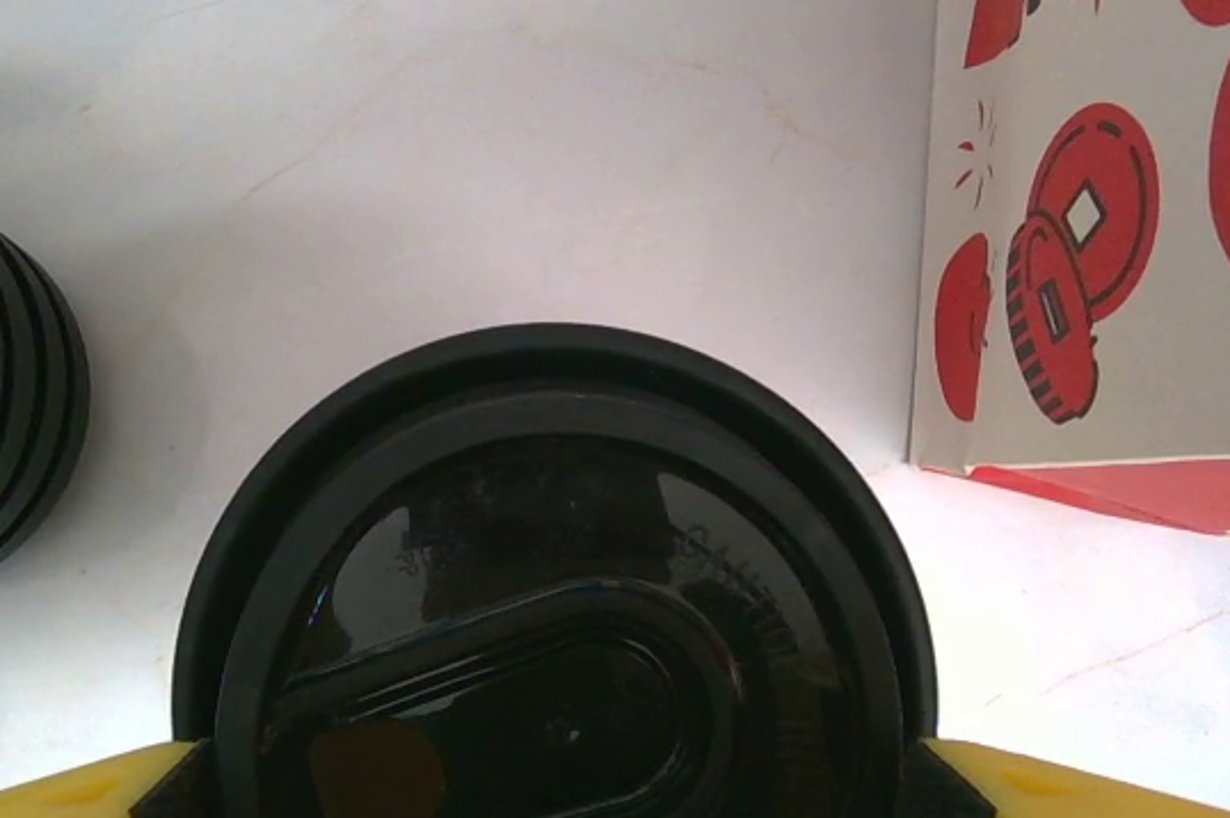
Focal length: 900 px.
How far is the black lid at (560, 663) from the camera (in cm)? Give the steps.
Actual size ≈ 8.1 cm
Edge pixels: (179, 663), (931, 663)
Size in the image = 931 - 179 = 752 px
Depth = focal length × actual size / size in the image = 900 × 8.1 / 752 = 9.7 cm
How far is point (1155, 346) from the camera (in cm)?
13.0
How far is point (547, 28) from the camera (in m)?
0.219
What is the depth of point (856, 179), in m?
0.219
